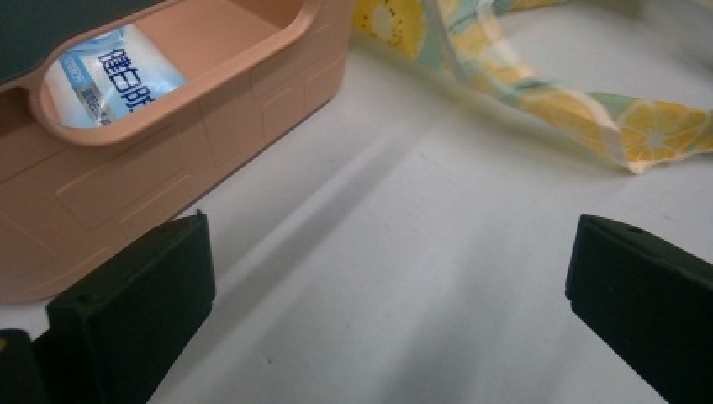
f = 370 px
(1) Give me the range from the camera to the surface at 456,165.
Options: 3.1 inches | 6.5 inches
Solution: 6.5 inches
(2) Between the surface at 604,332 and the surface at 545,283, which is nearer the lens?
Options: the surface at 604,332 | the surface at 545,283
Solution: the surface at 604,332
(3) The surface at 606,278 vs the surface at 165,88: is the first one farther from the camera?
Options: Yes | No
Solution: No
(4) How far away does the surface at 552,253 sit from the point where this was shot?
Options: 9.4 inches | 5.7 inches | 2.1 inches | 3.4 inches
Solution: 5.7 inches
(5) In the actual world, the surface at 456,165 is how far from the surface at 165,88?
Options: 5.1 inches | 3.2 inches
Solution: 5.1 inches
